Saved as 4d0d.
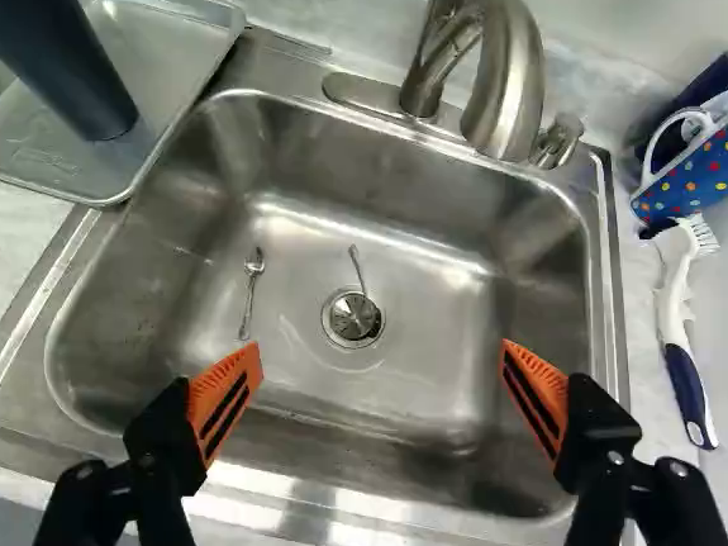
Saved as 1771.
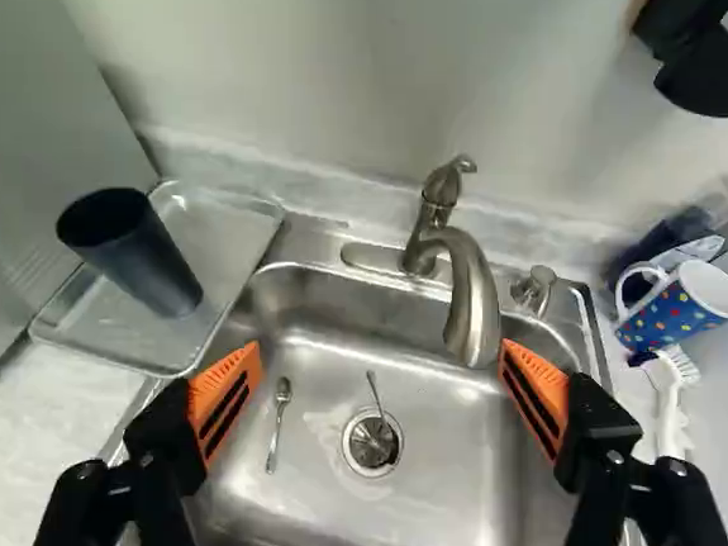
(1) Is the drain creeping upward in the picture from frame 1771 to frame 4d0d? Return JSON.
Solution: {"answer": "yes"}
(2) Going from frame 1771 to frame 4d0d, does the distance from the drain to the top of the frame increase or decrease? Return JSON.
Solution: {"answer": "decrease"}
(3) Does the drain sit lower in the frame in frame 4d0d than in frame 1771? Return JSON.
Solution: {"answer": "no"}
